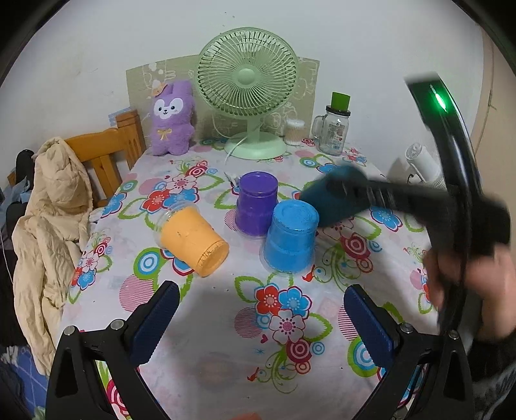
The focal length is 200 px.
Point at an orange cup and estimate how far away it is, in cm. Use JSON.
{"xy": [193, 241], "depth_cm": 22.2}
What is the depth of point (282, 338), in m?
0.194
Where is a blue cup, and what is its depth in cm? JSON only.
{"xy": [292, 236], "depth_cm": 21.1}
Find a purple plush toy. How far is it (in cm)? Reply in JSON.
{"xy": [173, 120], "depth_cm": 43.8}
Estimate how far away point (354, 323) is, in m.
0.092
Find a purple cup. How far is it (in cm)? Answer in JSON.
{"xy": [256, 202], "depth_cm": 25.5}
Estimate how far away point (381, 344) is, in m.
0.062
